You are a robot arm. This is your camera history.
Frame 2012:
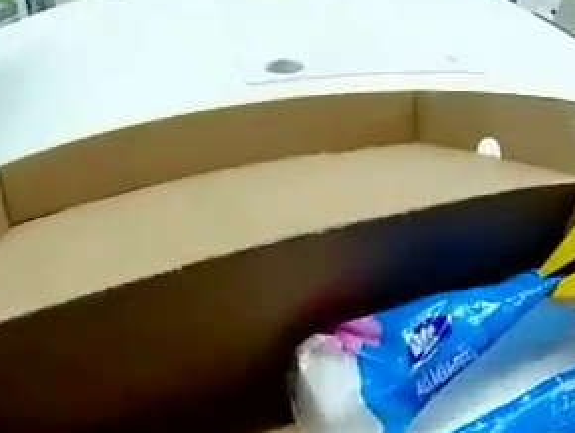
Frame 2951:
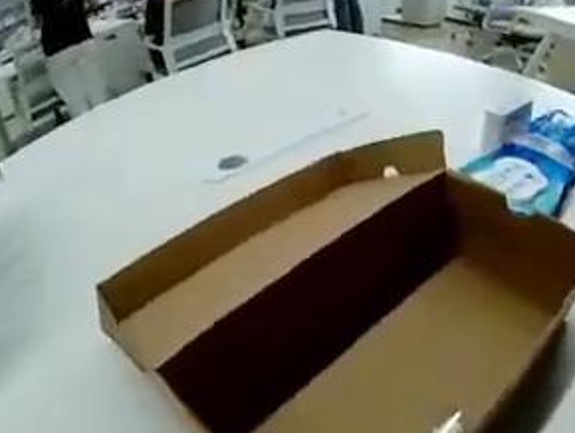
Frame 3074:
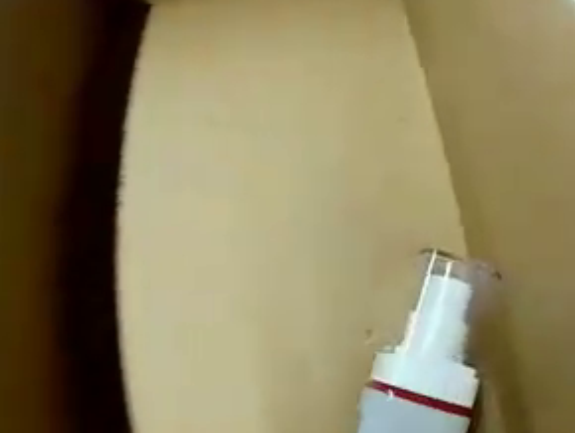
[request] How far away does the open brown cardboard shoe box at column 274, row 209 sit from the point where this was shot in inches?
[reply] 5.7
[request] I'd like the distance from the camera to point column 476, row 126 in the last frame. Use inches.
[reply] 4.7
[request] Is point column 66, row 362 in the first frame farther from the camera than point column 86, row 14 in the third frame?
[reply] No.
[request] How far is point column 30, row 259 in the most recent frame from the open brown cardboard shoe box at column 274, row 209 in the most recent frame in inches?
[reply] 3.3
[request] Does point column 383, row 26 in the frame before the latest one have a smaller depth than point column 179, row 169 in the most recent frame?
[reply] No.
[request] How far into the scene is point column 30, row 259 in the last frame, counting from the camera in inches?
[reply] 4.5
